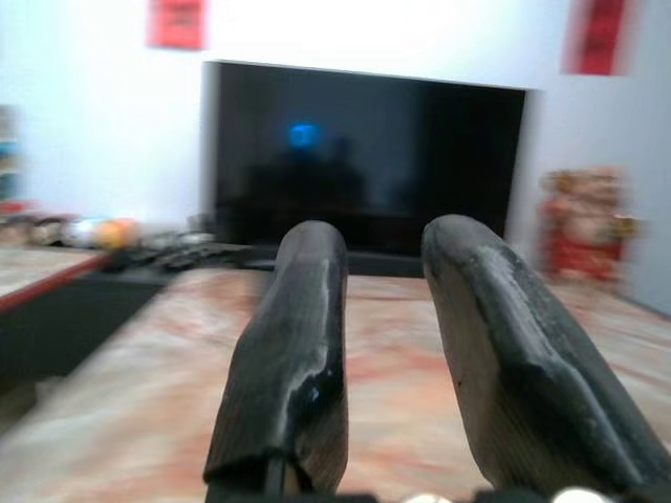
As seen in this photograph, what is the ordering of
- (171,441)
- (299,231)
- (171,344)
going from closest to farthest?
(299,231), (171,441), (171,344)

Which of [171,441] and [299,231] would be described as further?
[171,441]

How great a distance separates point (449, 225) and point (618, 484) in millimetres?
51

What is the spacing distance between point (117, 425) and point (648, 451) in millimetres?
348

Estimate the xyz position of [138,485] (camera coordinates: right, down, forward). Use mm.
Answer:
(-122, 147, 260)

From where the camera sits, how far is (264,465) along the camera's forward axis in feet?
0.205

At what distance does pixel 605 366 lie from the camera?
7.1cm

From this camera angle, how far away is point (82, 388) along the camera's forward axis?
36.9 centimetres

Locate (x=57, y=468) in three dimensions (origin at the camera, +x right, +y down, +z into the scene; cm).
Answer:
(-18.0, 14.2, 27.1)

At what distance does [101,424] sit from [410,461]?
232 mm

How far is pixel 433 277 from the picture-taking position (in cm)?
9.2

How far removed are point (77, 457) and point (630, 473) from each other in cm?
32.8

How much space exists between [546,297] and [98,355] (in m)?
0.469

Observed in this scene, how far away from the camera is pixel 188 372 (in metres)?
0.407

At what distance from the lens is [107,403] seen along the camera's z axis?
348mm

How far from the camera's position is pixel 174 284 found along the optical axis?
0.722 m

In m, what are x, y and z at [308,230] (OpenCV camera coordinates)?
(-0.006, -0.004, 0.092)

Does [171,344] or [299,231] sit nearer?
[299,231]

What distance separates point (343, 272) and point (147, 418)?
12.56 inches

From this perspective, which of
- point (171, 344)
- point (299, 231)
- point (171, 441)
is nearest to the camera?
point (299, 231)

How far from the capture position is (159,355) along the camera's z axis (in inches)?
17.28

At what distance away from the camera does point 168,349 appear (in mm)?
457
